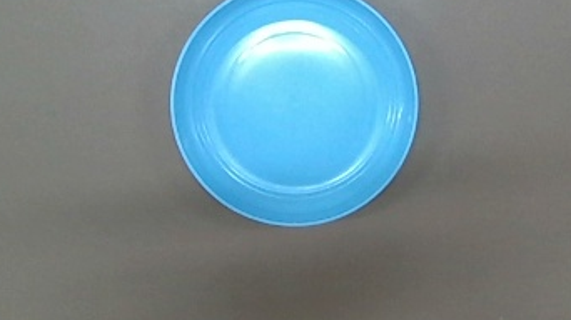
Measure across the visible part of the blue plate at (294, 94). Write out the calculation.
Real size ≈ 19.8 cm
Opposite edges: (184, 48), (405, 158)
Apparent size = √((405 - 184)² + (158 - 48)²) = 247 px
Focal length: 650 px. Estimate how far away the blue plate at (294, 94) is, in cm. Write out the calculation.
Depth = focal length · real size / apparent size = 650 · 19.8 / 247 = 52.1 cm
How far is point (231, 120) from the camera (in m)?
0.53
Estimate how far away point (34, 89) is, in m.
0.53
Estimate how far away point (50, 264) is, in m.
0.55
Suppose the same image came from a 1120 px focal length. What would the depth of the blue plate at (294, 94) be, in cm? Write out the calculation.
Depth = focal length · real size / apparent size = 1120 · 19.8 / 247 = 89.8 cm
